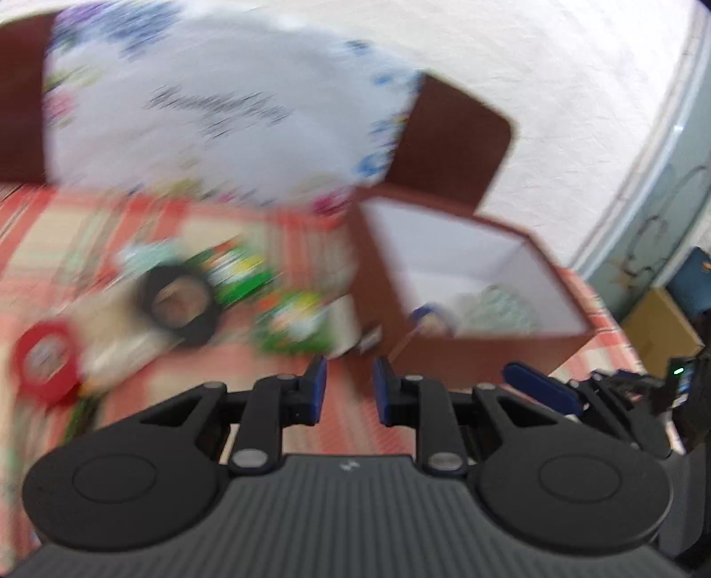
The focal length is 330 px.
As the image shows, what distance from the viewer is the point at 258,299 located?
0.305 m

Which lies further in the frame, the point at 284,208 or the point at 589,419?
the point at 284,208

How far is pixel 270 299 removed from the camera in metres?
0.286

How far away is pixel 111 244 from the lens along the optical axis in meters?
0.283

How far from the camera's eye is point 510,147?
47.3 centimetres

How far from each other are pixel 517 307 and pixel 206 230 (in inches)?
15.57

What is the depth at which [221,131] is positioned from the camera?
35.3 centimetres

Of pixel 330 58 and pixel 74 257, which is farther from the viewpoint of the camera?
pixel 330 58

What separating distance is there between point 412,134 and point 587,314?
33.1cm

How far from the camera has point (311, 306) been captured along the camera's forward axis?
11.62 inches

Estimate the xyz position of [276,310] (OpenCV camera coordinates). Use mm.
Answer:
(-59, 18, 279)

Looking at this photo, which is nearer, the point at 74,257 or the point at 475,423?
the point at 475,423

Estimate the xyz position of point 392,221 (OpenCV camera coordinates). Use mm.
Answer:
(51, -73, 357)

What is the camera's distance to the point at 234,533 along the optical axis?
4.0cm

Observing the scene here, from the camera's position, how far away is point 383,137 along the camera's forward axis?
1.367 feet

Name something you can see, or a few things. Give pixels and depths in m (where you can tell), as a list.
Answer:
- brown box [485, 347]: 0.237 m
- black tape ring [180, 305]
- red roll [42, 363]
- cardboard box [662, 329]

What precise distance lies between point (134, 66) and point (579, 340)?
23.34 inches

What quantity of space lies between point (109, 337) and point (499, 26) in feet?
1.943
